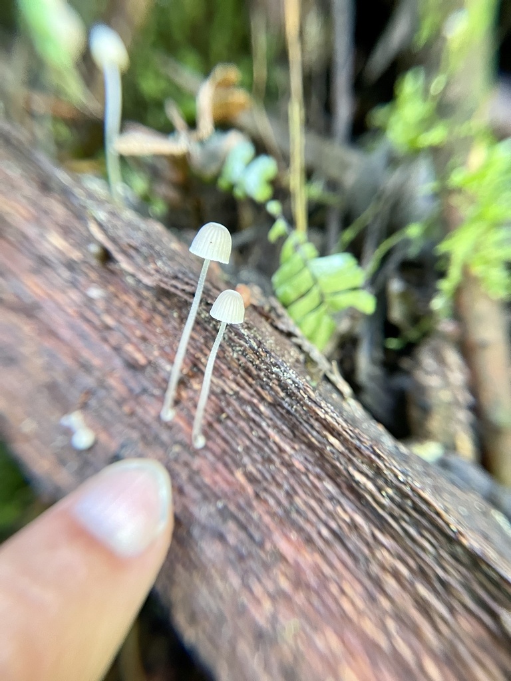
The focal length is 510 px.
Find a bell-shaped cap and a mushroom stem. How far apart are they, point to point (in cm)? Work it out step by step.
Bell-shaped cap: at (108, 48), depth ~ 8.6 cm
Mushroom stem: at (181, 349), depth ~ 6.3 cm
Gap across the image ~ 5.3 cm
Depth gap = 8.6 - 6.3 = 2.3 cm
Straight-line distance = sqrt(gap across the image**2 + depth gap**2) = sqrt(5.3**2 + 2.3**2) = 5.8 cm
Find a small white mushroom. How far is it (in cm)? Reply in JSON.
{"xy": [208, 251], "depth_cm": 6.2}
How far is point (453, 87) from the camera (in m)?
0.108
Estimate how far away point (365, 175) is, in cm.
11.3
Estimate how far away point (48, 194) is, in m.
0.070
